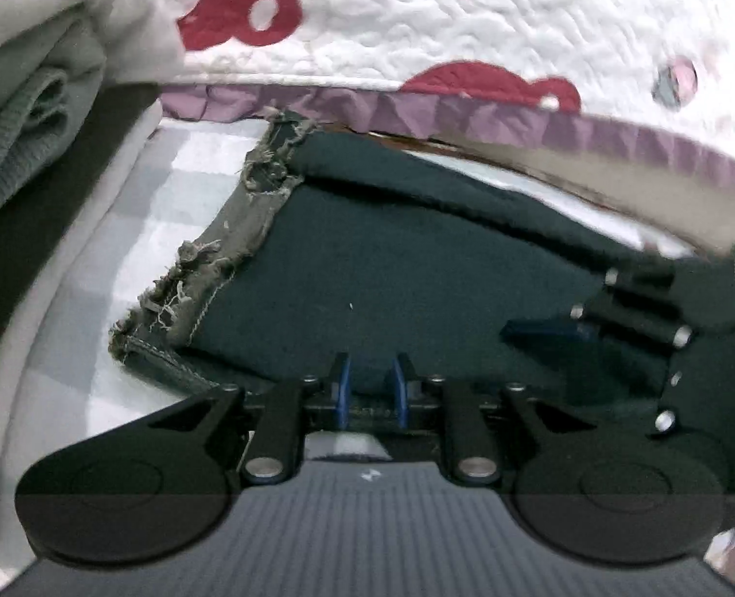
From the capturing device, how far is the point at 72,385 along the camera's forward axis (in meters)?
0.144

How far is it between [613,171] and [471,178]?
0.731 feet

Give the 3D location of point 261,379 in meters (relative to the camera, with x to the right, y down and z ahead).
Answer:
(-0.052, 0.040, 0.173)

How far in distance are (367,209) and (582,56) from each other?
278 millimetres

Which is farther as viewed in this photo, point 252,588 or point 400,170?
point 400,170

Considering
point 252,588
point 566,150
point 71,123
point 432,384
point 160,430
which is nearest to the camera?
point 252,588

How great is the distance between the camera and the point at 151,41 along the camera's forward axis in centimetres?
17.2

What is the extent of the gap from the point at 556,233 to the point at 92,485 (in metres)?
0.330

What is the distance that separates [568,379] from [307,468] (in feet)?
0.654

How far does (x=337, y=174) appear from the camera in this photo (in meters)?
0.265

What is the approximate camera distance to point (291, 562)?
0.042m

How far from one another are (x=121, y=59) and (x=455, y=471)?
277 millimetres

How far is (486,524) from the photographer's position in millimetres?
49

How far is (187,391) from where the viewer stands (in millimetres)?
161

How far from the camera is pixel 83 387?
0.146 meters

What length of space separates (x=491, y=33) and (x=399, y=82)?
0.346ft

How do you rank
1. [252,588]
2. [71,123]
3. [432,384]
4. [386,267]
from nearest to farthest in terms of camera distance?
[252,588] < [432,384] < [71,123] < [386,267]

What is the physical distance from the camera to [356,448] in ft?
0.529

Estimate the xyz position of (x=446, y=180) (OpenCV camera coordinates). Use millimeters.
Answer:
(66, -99, 295)

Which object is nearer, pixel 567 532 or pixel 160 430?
pixel 567 532

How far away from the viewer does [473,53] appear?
0.283 meters

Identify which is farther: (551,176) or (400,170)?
(551,176)

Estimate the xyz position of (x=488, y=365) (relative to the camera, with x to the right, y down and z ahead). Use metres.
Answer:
(0.069, 0.039, 0.201)
